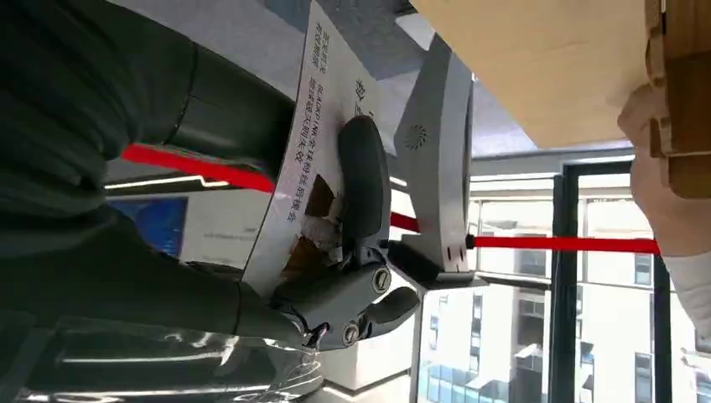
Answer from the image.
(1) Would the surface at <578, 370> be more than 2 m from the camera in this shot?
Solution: Yes.
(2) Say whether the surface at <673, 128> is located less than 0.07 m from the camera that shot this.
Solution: No.
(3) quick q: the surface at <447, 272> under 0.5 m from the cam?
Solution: No.
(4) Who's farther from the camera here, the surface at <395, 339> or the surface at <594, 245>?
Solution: The surface at <395, 339>.
